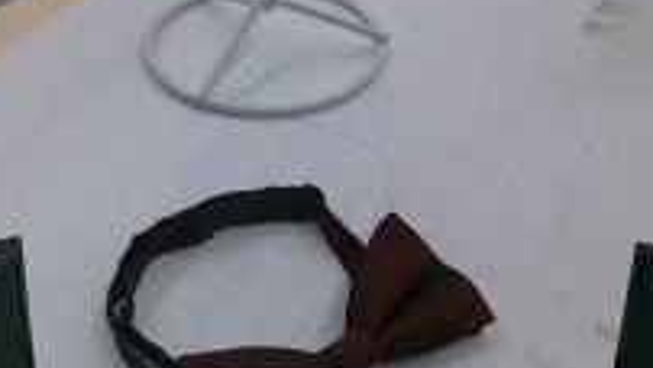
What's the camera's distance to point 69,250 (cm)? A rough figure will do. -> approx. 29cm
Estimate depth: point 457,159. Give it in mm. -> approx. 342mm
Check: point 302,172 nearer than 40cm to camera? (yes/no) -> yes
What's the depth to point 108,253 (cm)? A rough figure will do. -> approx. 29cm
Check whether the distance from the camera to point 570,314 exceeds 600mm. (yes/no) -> no
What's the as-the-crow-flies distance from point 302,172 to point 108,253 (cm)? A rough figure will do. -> approx. 10cm
